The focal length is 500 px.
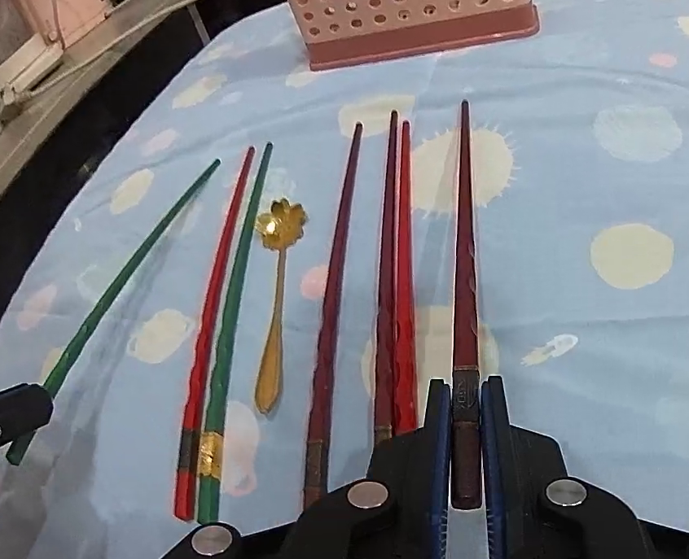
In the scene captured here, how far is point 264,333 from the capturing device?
230mm

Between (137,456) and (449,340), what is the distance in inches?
6.13

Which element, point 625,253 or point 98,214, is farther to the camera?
point 98,214

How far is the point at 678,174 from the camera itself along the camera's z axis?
192 millimetres

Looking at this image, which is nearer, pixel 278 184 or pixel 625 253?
pixel 625 253

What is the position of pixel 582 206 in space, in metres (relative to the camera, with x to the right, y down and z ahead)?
(0.104, -0.033, 0.204)

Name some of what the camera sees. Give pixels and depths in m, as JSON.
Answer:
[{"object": "dark red chopstick", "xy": [465, 263], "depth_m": 0.203}]

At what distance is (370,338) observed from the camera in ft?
0.677

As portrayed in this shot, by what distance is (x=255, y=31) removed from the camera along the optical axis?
1.733 feet

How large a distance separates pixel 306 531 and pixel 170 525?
6.13 inches

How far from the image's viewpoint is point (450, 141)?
0.863 ft

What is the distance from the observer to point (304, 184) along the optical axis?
289mm

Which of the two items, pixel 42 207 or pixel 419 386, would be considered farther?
pixel 42 207

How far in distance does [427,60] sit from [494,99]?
86 mm

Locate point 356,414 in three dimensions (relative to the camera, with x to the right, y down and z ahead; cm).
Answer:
(0.3, 5.1, 18.7)

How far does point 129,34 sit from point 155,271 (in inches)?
14.09

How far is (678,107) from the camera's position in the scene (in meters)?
0.217

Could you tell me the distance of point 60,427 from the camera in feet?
0.812
